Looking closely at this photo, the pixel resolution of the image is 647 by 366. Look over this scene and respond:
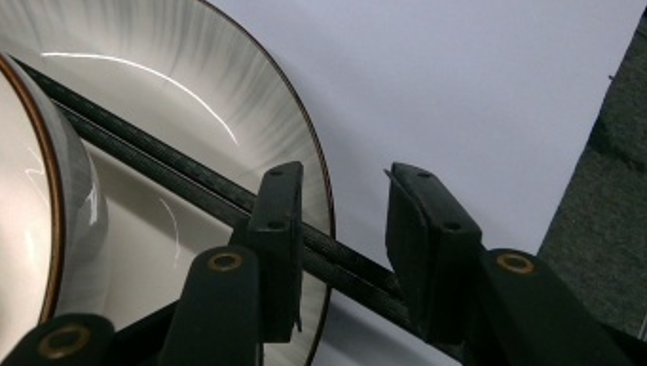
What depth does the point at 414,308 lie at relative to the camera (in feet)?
0.27

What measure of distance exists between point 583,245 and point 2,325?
3.122ft

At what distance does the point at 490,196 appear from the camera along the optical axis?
0.16 metres

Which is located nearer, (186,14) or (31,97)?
(31,97)

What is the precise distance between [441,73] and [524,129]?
0.04 meters

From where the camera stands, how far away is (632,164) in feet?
2.91

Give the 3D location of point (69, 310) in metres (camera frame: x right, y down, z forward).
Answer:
(-0.048, 0.024, 0.077)

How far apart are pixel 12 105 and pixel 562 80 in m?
0.20

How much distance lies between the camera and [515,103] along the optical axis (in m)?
0.17

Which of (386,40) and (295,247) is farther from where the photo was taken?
(386,40)

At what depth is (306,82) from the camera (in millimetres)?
163

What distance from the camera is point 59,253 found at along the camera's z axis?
0.232 feet

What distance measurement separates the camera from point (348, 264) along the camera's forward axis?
0.315ft

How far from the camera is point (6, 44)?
13.7 centimetres

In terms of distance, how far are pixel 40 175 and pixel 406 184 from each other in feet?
0.35

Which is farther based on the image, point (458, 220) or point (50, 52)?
point (50, 52)

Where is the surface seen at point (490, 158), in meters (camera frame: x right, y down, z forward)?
(0.066, -0.010, 0.165)

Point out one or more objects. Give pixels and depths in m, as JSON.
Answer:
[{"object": "plate", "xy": [194, 59], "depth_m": 0.141}, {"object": "chopsticks", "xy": [147, 158], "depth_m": 0.103}]
